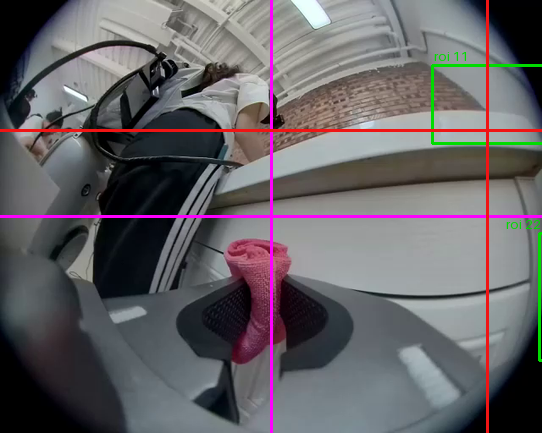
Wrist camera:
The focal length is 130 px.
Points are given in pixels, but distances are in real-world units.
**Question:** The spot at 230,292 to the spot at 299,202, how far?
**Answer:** 11.9 centimeters

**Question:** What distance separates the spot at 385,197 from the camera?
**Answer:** 9.4 centimeters

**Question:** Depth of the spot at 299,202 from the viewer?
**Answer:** 15.2 centimeters

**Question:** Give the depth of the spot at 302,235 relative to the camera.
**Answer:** 13.5 centimeters

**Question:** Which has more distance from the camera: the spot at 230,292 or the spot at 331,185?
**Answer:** The spot at 331,185

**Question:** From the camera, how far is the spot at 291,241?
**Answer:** 14.1 centimeters

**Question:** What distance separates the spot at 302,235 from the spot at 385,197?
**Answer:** 8.9 centimeters

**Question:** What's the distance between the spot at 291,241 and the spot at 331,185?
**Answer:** 7.4 centimeters

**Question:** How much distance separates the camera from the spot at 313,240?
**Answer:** 12.5 centimeters

